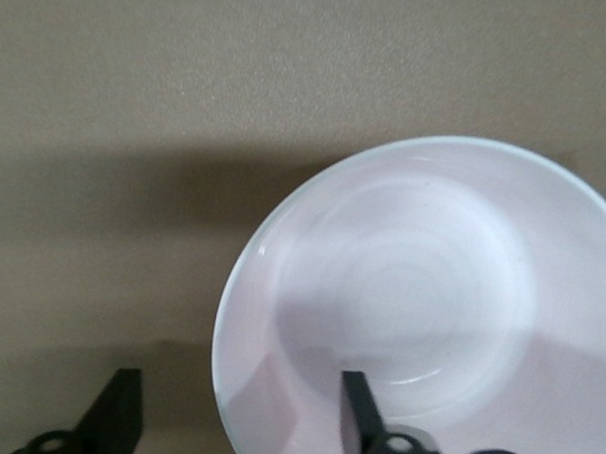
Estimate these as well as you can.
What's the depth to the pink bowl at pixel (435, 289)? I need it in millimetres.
180 mm
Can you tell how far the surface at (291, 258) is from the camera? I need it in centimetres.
17.4 cm
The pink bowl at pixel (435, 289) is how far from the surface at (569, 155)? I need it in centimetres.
6.4 cm
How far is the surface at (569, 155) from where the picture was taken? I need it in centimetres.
17.5 cm
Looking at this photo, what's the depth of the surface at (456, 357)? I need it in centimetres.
18.6 cm
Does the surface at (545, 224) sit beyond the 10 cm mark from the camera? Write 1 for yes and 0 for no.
1
